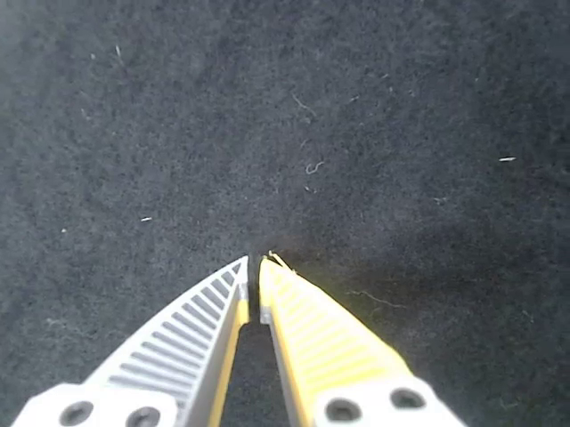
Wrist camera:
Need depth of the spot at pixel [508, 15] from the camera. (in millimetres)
Looks like 119 millimetres.
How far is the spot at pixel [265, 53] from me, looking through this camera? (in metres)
Its depth is about 0.121 metres.
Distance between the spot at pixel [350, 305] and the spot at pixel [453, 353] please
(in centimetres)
Approximately 3.8 centimetres.
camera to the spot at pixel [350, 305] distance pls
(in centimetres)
It's about 13.1 centimetres away.
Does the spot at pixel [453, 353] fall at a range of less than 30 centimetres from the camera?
yes
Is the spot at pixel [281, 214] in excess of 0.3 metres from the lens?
no
